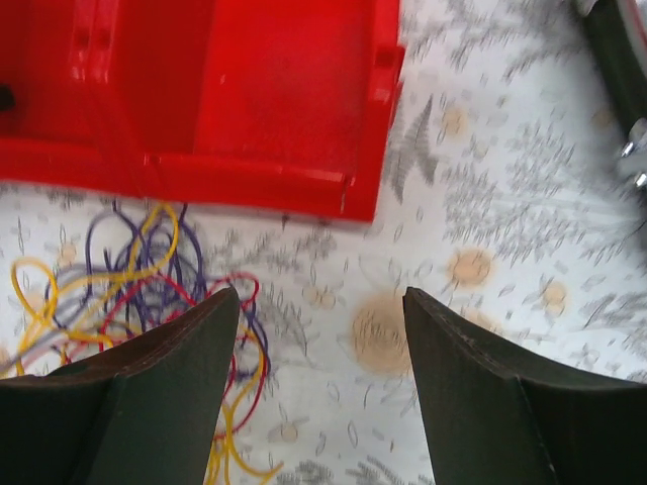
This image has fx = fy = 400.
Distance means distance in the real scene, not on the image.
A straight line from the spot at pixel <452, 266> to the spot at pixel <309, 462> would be 0.131 m long.
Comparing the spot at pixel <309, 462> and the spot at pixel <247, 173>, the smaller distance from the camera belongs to the spot at pixel <247, 173>.
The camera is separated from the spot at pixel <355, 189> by 0.175 m.
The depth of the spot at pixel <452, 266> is 0.213 m.
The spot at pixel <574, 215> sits 0.208 m from the camera.
